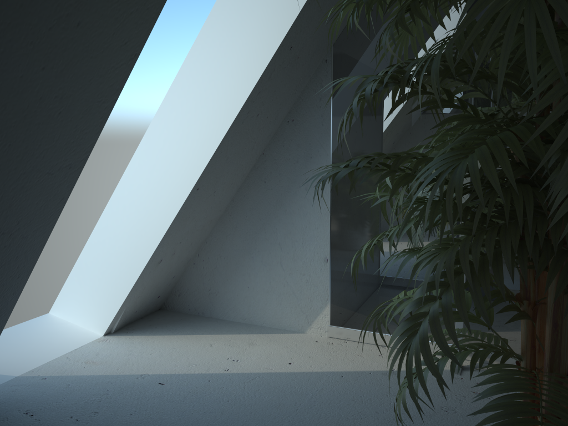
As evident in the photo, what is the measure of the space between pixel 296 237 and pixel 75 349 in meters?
1.14

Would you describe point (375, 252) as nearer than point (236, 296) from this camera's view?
Yes

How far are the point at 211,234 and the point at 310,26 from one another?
3.87 feet

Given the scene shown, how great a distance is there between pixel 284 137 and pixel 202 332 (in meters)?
1.05

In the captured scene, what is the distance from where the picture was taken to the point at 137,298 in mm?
2431

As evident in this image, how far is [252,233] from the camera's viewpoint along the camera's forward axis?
8.18 ft

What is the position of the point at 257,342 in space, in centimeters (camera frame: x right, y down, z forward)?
(-12, 61, 233)

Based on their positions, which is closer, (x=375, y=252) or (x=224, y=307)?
(x=375, y=252)

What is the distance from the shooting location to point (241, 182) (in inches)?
97.0

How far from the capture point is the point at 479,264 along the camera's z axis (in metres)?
0.75

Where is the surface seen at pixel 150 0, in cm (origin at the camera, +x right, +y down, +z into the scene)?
(-33, -52, 120)

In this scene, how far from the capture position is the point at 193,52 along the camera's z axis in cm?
200

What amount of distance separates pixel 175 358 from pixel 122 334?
1.40 feet

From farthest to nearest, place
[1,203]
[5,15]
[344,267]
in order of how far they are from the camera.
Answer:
1. [344,267]
2. [1,203]
3. [5,15]

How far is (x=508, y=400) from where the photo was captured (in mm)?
756

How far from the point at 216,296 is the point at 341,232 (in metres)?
0.80

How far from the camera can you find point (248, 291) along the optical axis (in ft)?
8.36

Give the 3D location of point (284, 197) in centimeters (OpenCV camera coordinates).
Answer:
(0, -8, 239)

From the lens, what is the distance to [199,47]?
78.0 inches

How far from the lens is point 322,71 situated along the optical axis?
223cm

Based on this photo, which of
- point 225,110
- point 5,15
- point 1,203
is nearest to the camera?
point 5,15

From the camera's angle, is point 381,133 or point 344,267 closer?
point 381,133

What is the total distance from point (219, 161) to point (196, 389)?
36.4 inches
